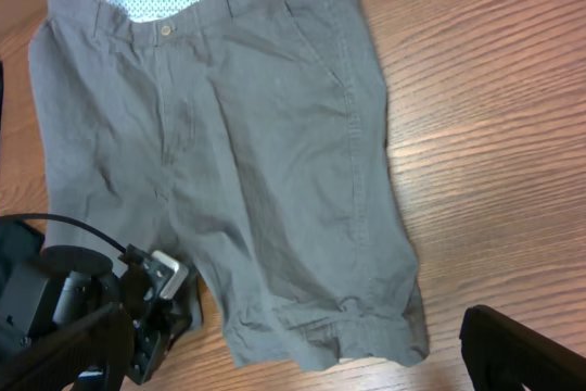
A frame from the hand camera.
remaining TCP advance to the grey cloth seen at <211, 106>, in mm? A rough figure will do. Just the number.
=> 403
Give the lateral move that would center the gripper on the grey cloth seen at <211, 106>. Give it in mm. A rough figure will do.
=> 117 to the left
